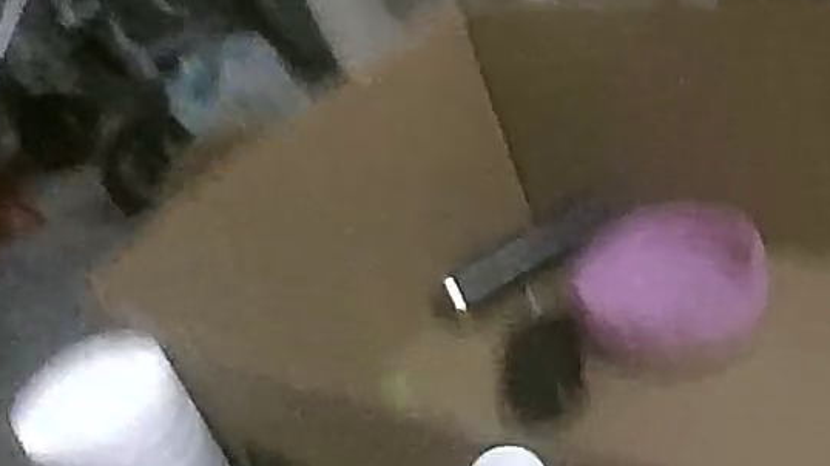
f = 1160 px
- Determine whether the purple bowl seen at <651, 314> must move left or right to become horizontally centred in the image.
Options: left | right
- left
- Check this for me: is the purple bowl seen at <651, 314> narrower than 100 millimetres?
Options: No | Yes
- Yes
